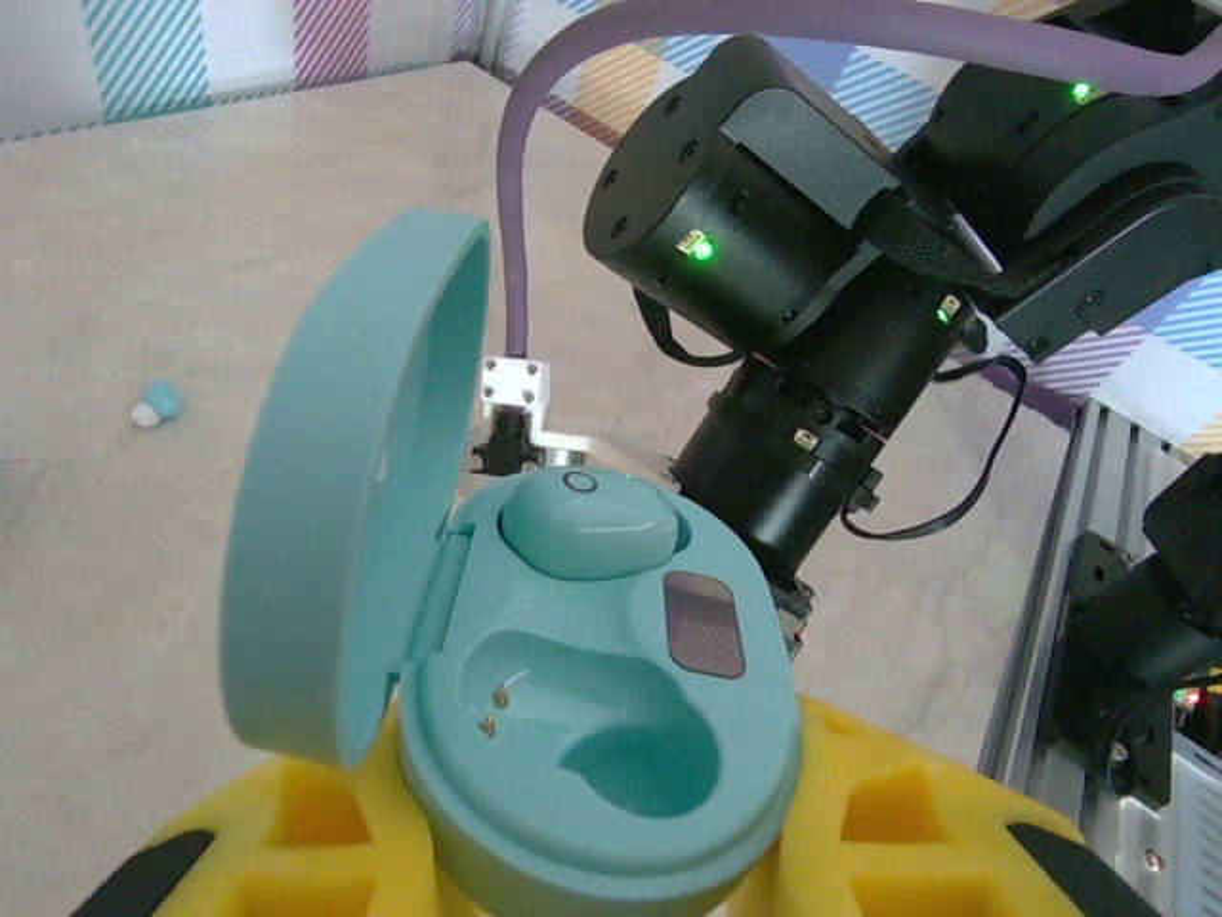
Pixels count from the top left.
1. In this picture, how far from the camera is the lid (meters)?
0.053 metres.
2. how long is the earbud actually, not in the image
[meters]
0.021 metres.
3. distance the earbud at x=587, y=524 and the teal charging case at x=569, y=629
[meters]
0.013 metres.
